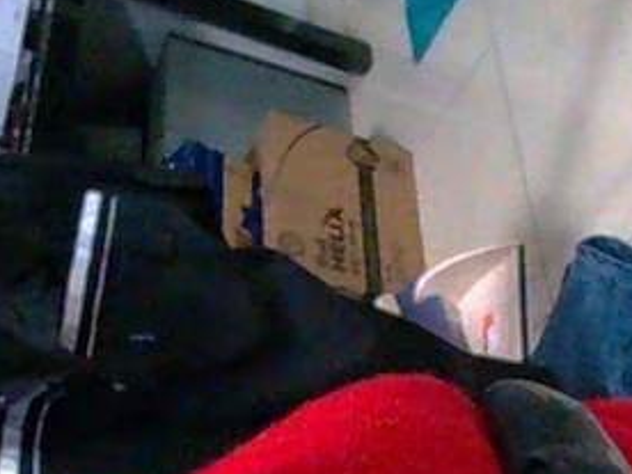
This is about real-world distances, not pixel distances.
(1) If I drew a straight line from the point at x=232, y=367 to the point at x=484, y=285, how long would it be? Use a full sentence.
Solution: Measured in 3D, the distance from the point at x=232, y=367 to the point at x=484, y=285 is 628 millimetres.
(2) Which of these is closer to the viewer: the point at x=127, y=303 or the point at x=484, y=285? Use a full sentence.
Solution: Comparing how far the point at x=127, y=303 and the point at x=484, y=285 are from the camera, the nearer is the point at x=127, y=303.
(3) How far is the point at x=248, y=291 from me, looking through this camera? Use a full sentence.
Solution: Along the camera's viewing axis, the point at x=248, y=291 is 796 millimetres out.
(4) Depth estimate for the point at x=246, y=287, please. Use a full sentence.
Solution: The distance between the lens and the point at x=246, y=287 is 798 millimetres.
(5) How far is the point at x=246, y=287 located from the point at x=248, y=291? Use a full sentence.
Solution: Taking depth into account, the point at x=246, y=287 and the point at x=248, y=291 are 5 millimetres apart.
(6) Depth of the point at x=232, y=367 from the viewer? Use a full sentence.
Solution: As far as I can tell, the point at x=232, y=367 is 753 millimetres from the camera.
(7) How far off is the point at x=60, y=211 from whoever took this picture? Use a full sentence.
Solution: The point at x=60, y=211 appears at a camera distance of 801 millimetres.
